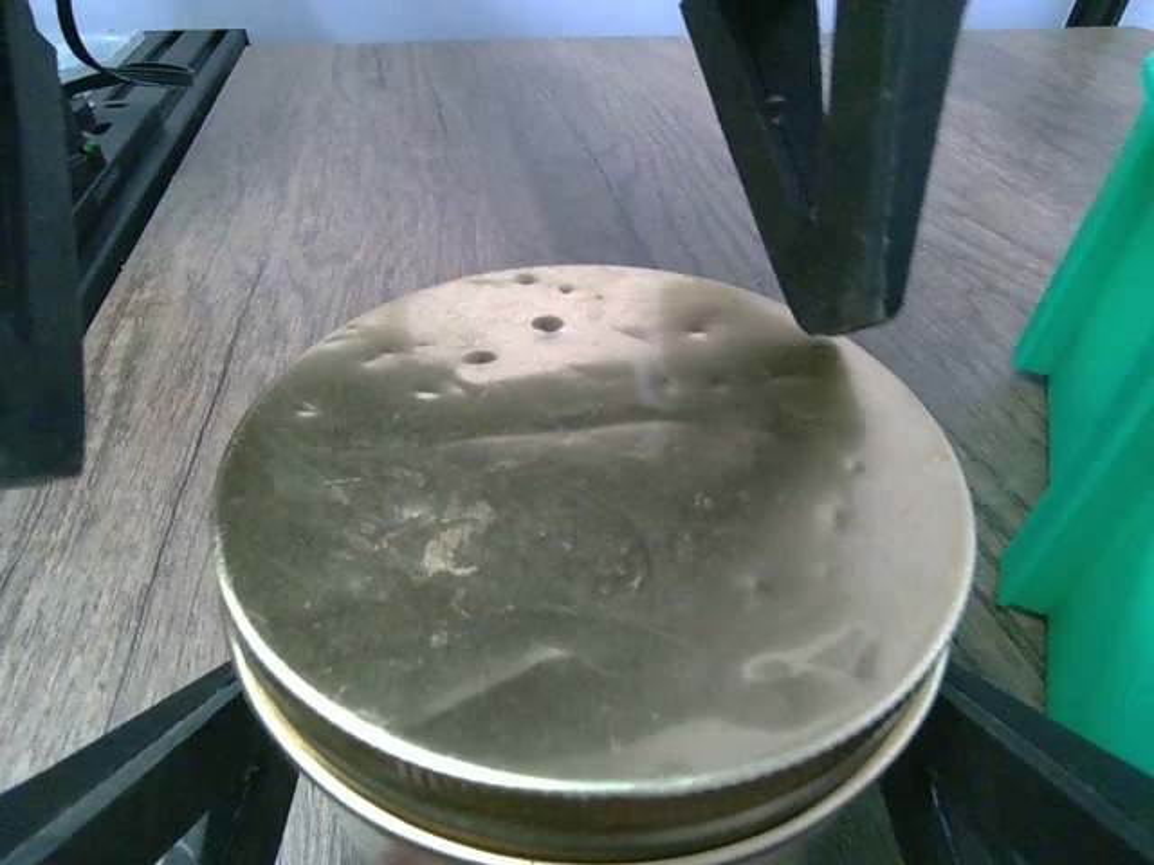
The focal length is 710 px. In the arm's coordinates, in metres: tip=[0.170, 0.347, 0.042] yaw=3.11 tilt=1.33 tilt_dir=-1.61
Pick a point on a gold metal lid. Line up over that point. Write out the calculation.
Gold metal lid: at (595, 554)
Spot straight below the gripper: (585, 686)
Offset right in the picture ≈ -0.001 m
Offset up in the picture ≈ -0.008 m, after correcting for the viewing angle (in raw pixels, the point is above the landing spot)
Picture right, in the arm's axes = (cos(yaw), sin(yaw)) = (cos(3.11), sin(3.11)) = (-1.000, 0.032)
Picture up, in the arm's axes = (-sin(yaw), cos(yaw)) = (-0.032, -1.000)
Move = offset right · picture right + offset up · picture up = -0.001 · (-1.000, 0.032) + (-0.008) · (-0.032, -1.000) = (0.001, 0.008) m
Goal = tip + move = (0.170, 0.347) + (0.001, 0.008) = (0.171, 0.355) m
Length of the move = √(0.001² + 0.008²) = 0.008 m
Lined up before the move (within 0.02 m)? 0.008 < 0.02, so yes
